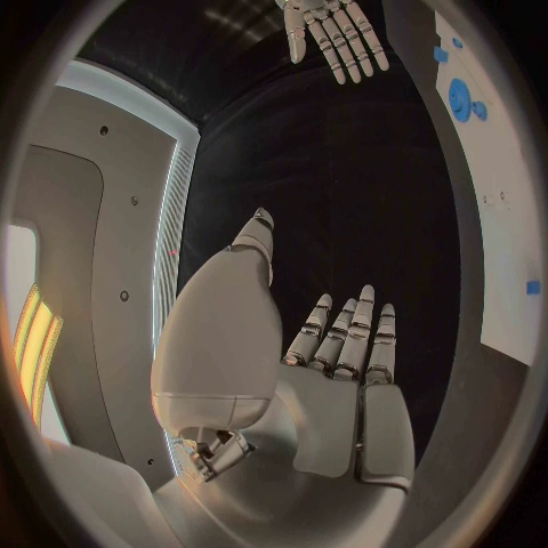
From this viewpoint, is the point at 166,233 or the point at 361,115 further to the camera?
the point at 166,233

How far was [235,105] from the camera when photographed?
2.786 feet

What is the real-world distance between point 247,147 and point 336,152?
498 millimetres

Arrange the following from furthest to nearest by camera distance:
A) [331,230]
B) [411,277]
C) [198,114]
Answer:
[198,114]
[331,230]
[411,277]

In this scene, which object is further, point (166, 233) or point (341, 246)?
point (166, 233)

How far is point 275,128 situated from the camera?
68.2 cm

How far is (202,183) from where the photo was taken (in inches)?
37.33

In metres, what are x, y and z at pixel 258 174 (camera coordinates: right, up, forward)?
(-0.088, 0.404, 0.715)

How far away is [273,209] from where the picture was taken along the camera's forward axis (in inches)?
26.16

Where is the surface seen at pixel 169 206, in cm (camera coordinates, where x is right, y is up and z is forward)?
(-82.3, 42.8, 99.4)

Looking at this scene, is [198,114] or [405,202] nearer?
[405,202]

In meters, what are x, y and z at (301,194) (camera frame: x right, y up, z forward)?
(0.105, 0.266, 0.605)

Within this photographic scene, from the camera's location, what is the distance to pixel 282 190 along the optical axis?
2.127 feet

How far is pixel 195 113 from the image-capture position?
954 mm

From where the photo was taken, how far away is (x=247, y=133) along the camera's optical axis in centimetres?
77.2

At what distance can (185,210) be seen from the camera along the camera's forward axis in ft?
3.454

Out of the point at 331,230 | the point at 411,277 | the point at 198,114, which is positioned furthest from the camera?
the point at 198,114

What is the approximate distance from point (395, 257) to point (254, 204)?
2.032ft

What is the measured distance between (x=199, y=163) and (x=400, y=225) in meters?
1.289

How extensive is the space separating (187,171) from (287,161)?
3.055 feet

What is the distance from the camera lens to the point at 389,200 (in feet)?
1.428

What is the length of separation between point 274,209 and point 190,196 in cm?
78.3

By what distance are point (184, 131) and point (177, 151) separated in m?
0.172
